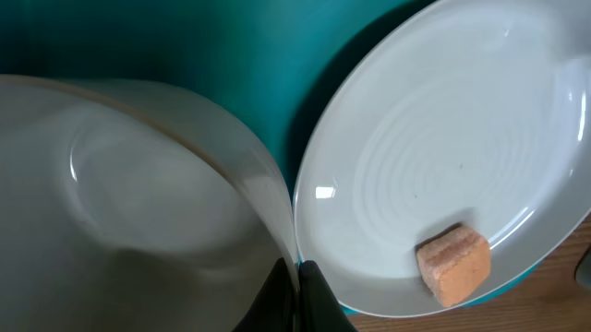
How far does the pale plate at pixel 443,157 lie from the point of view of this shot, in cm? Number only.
16.3

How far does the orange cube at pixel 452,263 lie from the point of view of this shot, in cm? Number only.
17.0

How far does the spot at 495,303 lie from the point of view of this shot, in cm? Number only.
25.3

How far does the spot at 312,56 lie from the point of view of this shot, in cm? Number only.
12.6

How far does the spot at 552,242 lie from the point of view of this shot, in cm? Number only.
18.9

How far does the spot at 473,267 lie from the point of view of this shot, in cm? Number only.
17.6

